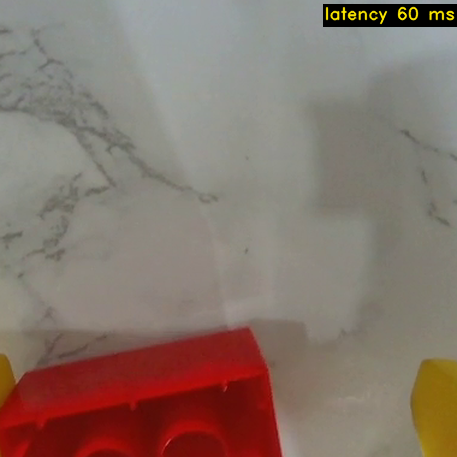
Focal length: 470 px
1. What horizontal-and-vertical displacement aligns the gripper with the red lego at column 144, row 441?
0.5 inches to the left; 0.1 inches down
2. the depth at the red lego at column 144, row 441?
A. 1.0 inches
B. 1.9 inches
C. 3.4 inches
C. 3.4 inches
